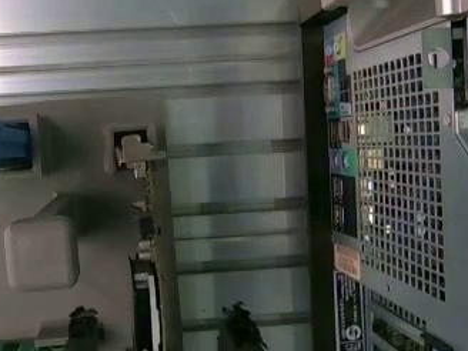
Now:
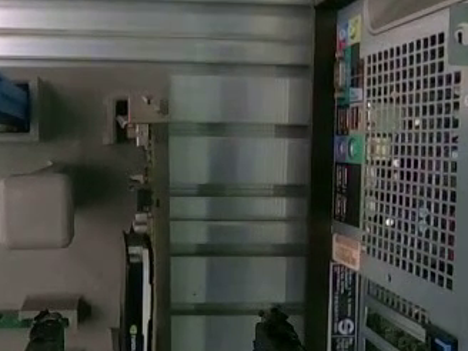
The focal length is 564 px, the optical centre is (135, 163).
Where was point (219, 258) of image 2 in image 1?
[225, 274]
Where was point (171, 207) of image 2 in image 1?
[175, 227]
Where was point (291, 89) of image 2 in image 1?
[284, 104]
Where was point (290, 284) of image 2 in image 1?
[296, 294]
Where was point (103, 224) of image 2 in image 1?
[109, 249]
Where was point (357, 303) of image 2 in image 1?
[362, 309]
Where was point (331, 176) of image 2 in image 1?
[328, 187]
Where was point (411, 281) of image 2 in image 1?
[408, 291]
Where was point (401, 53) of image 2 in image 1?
[384, 71]
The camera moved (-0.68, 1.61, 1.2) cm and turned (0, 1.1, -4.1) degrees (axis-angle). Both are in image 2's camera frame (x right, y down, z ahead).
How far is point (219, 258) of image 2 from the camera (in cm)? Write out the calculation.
In image 1: (225, 274)
Lens distortion: small
With the camera's turn undone = (225, 274) rotated by (0, -1.1, 4.1) degrees = (206, 279)
Shift in y = 279 − 258 = 21 px
Pixels from centre = 279 − 163 = 116 px
Depth = (focal length × move down − pixels from centre × move ahead) ÷ shift = (564 × 1.61 − 116 × 1.2) ÷ 21 = (908.04 − 139.2) ÷ 21 = 768.84 ÷ 21 = 36.6 cm
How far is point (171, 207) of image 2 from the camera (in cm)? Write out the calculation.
In image 1: (175, 227)
Lens distortion: small
With the camera's turn undone = (175, 227) rotated by (0, -1.1, 4.1) degrees = (159, 229)
Shift in y = 229 − 207 = 22 px
Pixels from centre = 229 − 163 = 66 px
Depth = (focal length × move down − pixels from centre × move ahead) ÷ shift = (564 × 1.61 − 66 × 1.2) ÷ 22 = (908.04 − 79.2) ÷ 22 = 828.84 ÷ 22 = 37.7 cm
